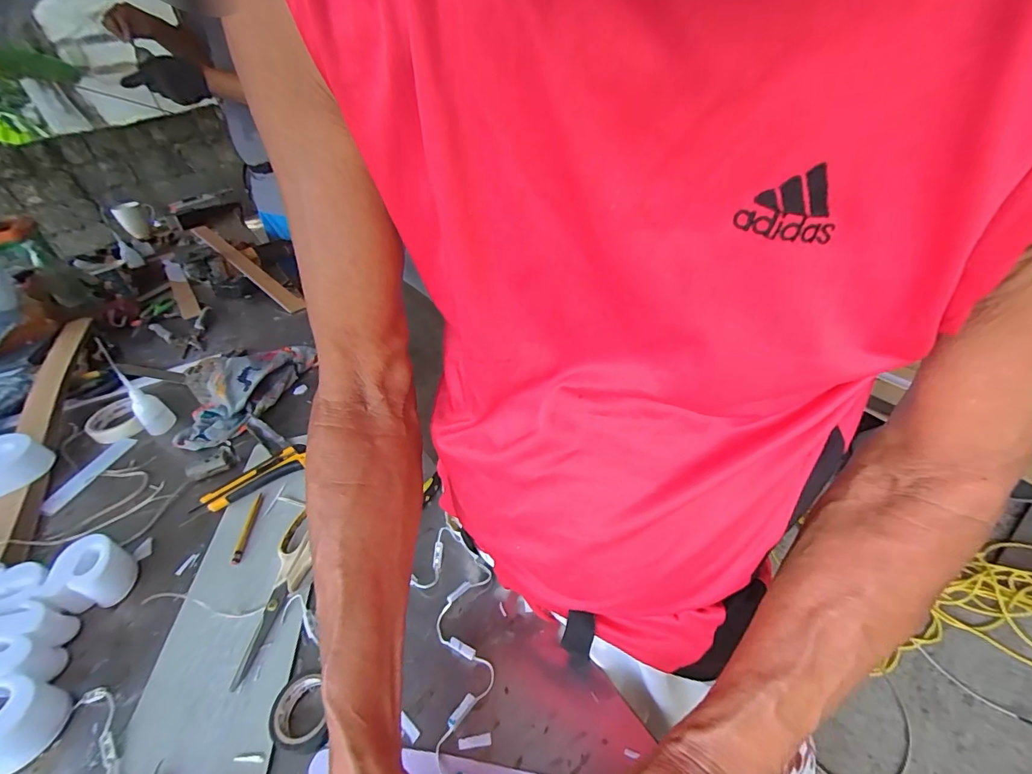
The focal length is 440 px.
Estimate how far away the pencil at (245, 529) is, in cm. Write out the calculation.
Edges: (260, 493), (234, 564)
True span parallel to the image plane ≈ 9.1 cm
Span in pixels = √((260 − 234)² + (564 − 493)²) = 76 px
Depth = focal length × true span ÷ span in pixels = 440 × 9.1 ÷ 76 = 52.7 cm
